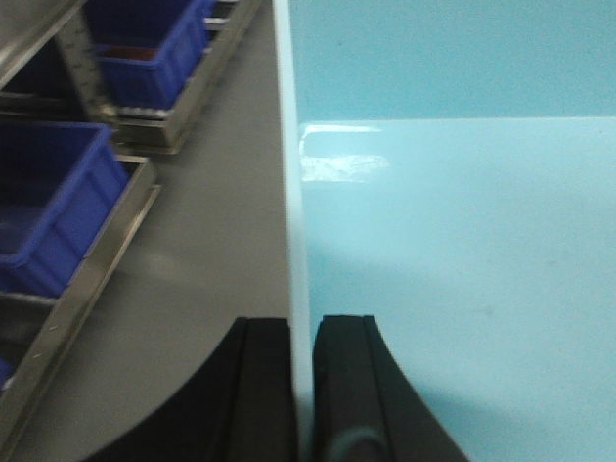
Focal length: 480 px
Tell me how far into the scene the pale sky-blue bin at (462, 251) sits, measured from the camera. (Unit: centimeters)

21.7

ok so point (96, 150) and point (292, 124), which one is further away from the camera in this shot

point (96, 150)

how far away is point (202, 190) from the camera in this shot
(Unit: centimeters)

130.9

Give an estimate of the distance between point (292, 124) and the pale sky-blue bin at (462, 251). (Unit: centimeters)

11.3

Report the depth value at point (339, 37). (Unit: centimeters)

22.8

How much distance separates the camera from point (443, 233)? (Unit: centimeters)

22.0

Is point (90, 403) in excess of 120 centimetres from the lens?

No.

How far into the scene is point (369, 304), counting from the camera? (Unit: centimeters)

21.0

